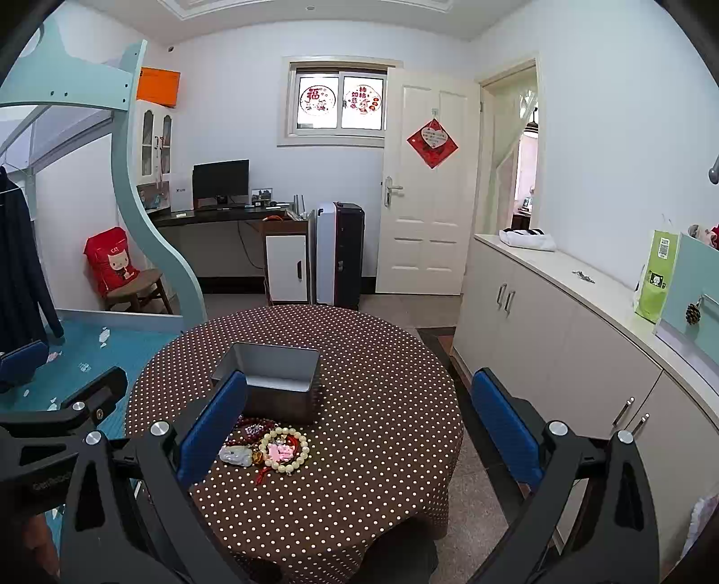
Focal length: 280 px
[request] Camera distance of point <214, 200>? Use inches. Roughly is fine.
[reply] ~80 inches
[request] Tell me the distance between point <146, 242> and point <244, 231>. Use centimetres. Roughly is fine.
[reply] ~152 centimetres
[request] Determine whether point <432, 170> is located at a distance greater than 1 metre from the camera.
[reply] yes
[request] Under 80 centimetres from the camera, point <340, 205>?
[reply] no
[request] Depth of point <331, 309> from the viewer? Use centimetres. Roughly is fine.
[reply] ~66 centimetres
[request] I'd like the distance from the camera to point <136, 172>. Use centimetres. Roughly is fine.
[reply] ~139 centimetres
